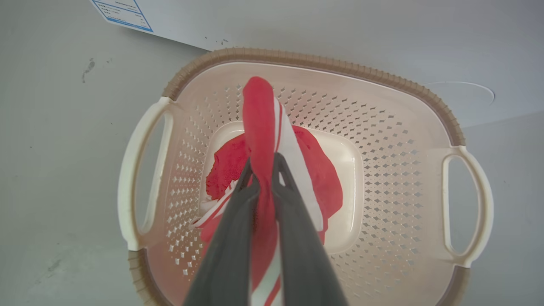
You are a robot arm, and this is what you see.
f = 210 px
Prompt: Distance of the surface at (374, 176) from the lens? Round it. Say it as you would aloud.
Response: Thirty-three centimetres

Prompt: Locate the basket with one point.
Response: (382, 140)

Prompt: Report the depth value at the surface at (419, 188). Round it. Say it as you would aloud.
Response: Twenty-six centimetres

